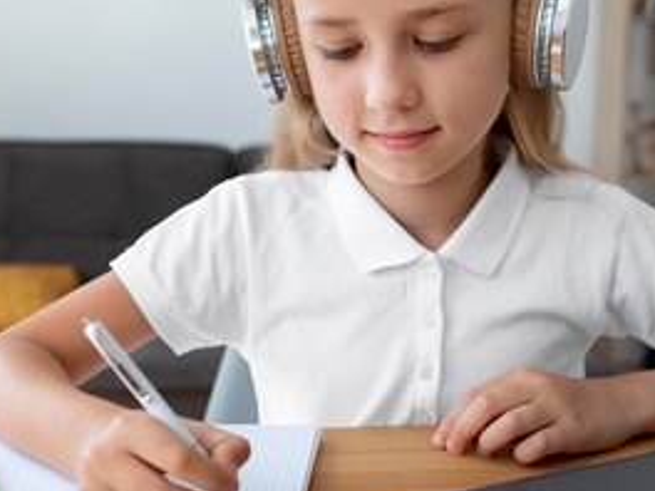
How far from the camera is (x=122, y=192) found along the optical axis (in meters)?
2.87

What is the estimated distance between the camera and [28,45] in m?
3.26

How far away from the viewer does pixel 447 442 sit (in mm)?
726

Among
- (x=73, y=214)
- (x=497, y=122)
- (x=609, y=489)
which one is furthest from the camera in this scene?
(x=73, y=214)

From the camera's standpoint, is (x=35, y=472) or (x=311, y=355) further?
(x=311, y=355)

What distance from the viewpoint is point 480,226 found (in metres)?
1.03

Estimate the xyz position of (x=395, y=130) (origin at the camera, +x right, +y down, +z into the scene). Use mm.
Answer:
(57, -96, 890)

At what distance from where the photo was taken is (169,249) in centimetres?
104

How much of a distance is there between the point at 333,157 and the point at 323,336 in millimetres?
201

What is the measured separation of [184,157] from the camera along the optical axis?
288 centimetres

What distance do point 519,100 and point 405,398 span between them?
12.3 inches

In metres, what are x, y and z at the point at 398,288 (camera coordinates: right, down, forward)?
(0.07, 0.04, 1.03)

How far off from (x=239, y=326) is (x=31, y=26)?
8.01 feet

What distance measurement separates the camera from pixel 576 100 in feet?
11.7

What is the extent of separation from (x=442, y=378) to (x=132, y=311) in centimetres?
30

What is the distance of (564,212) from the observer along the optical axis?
107 cm

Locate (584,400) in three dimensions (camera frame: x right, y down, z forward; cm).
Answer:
(18, 11, 75)

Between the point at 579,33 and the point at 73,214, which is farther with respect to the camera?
the point at 73,214

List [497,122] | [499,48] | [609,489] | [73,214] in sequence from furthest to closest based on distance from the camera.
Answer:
[73,214], [497,122], [499,48], [609,489]

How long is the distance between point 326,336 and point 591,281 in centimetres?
27

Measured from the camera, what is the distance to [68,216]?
9.42ft

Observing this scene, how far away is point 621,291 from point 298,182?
0.34 metres

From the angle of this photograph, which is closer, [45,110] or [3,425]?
[3,425]
